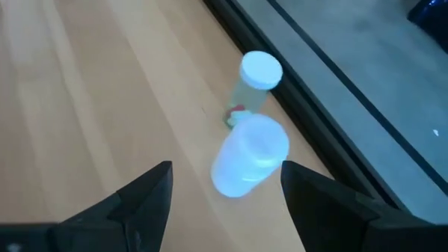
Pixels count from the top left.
how much further does the gripper need to advance to be level with the white cap at x=257, y=82
Roughly is fine. Answer: 2 inches
hand lined up w/ the white cap at x=257, y=82 to within 2 inches? Answer: yes
